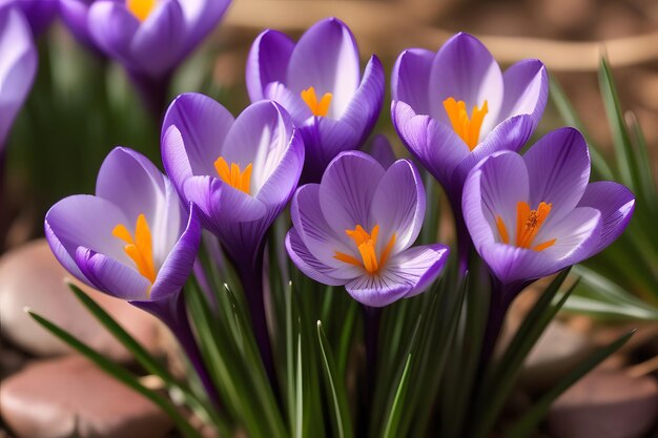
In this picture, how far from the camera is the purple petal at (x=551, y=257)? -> That's 43.6 centimetres.
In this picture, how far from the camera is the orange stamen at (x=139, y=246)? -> That's 46.8 centimetres.
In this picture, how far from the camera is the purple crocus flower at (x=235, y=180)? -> That's 45.8 centimetres.
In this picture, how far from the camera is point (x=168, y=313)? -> That's 48.0 centimetres.
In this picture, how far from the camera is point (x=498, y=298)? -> That's 47.3 centimetres.
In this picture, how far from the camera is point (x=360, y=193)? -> That's 46.5 centimetres.
